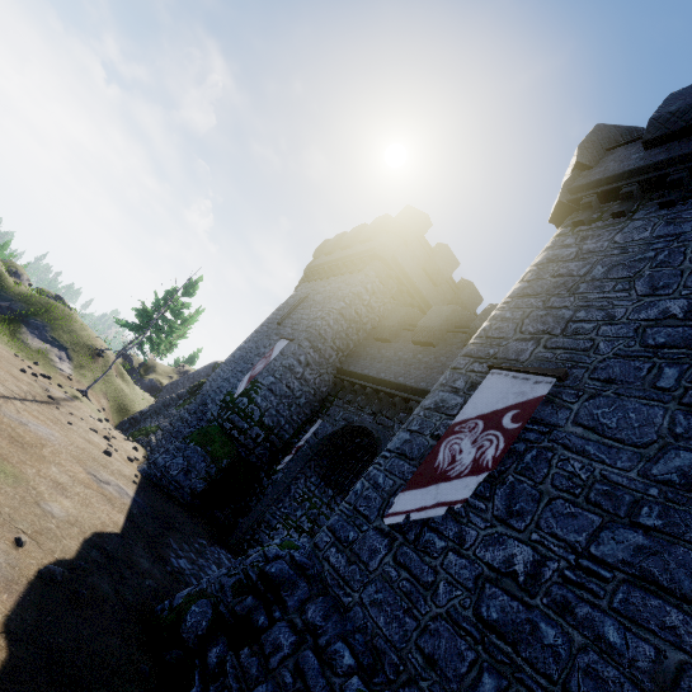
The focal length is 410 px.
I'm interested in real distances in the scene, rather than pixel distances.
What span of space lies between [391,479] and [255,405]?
11018mm

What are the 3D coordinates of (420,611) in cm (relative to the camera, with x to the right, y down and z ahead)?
(108, 384, 581)

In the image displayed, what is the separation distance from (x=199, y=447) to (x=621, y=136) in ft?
58.7

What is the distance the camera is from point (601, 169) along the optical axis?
11.2 metres

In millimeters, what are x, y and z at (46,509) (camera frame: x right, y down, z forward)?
(-6139, 3368, 8309)

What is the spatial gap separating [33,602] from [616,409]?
9151mm

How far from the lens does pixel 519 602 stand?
5.06 meters

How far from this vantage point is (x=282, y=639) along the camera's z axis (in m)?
6.36

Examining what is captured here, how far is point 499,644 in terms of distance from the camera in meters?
4.87

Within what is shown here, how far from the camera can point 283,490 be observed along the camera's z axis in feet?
52.9

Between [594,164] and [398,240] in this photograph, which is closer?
[594,164]

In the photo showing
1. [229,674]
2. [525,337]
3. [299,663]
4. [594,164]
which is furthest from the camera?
[594,164]

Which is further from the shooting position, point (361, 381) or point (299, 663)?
point (361, 381)

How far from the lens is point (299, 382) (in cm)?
1894

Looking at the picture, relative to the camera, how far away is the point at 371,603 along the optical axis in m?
6.42

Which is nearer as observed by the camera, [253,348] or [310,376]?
[310,376]

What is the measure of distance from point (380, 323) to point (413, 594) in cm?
1388

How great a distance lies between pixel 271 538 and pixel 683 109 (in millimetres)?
18412

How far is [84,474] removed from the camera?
11023 millimetres

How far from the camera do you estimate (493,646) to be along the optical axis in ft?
16.1

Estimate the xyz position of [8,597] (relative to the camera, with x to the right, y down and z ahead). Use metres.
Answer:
(-4.74, 3.54, 5.67)

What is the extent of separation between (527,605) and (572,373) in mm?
3938

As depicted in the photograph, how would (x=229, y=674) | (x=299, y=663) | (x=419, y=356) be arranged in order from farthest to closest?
(x=419, y=356) → (x=229, y=674) → (x=299, y=663)
